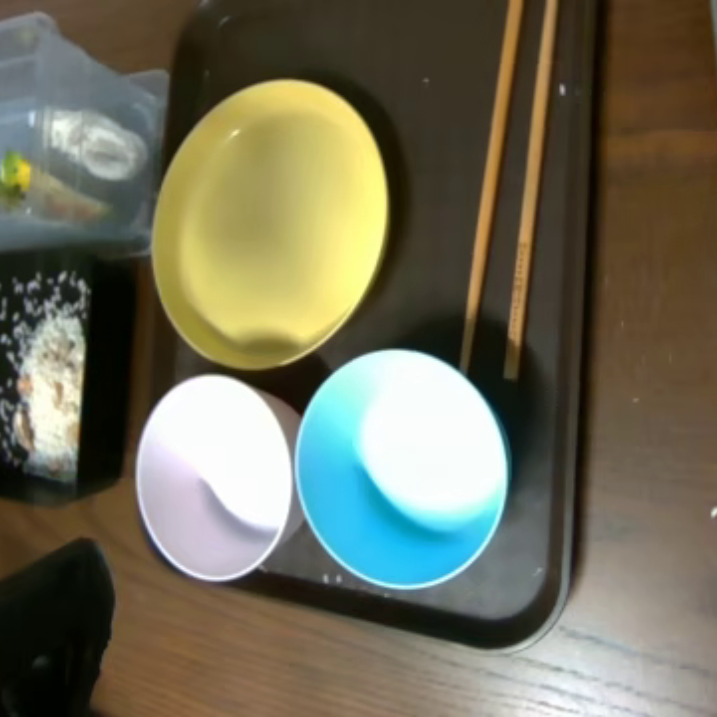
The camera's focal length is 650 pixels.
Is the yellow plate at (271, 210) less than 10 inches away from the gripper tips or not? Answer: nope
